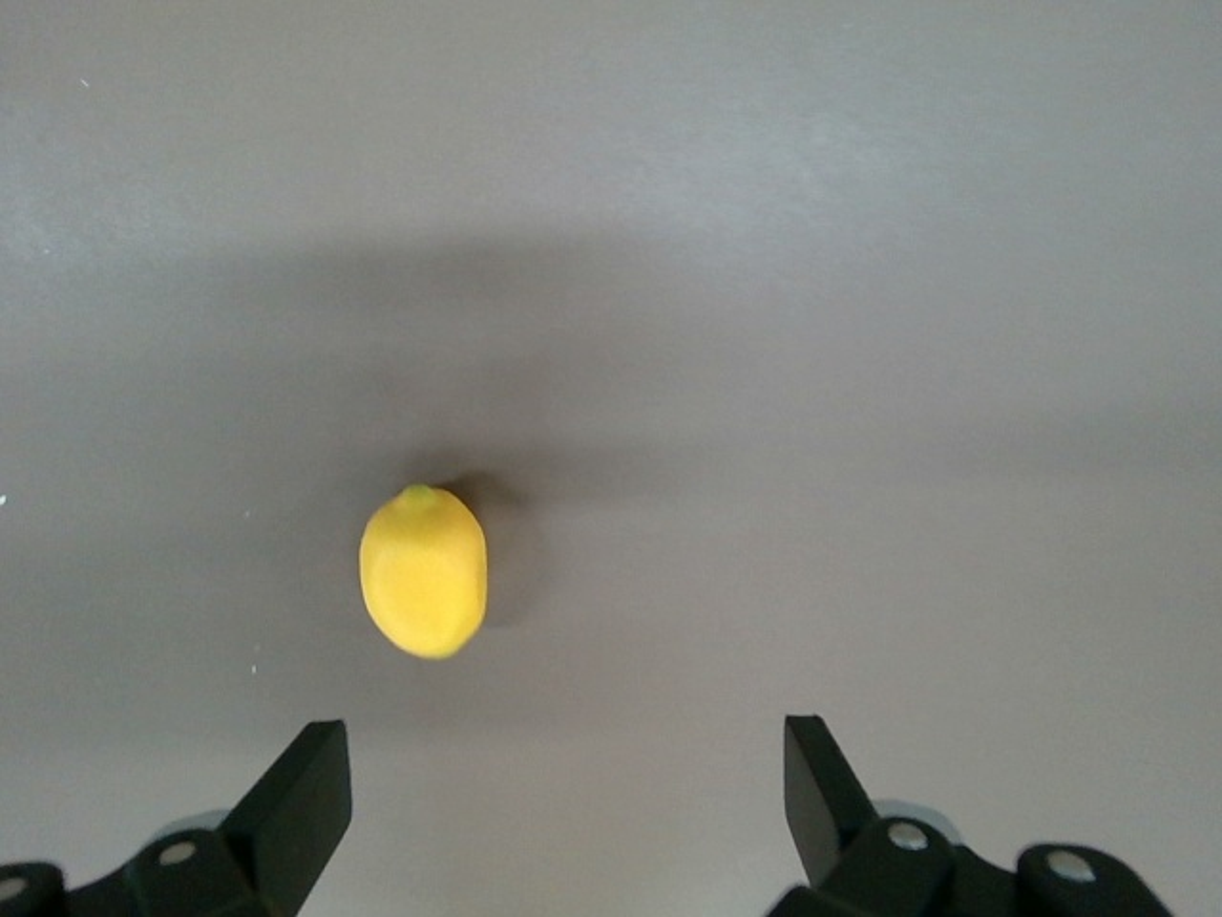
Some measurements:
Grasp planning: width of the orange-yellow lemon, in cm? Roughly is fine. -> 6 centimetres
Estimate the distance from the camera to the orange-yellow lemon. [cm] Roughly is fine. -> 35 centimetres
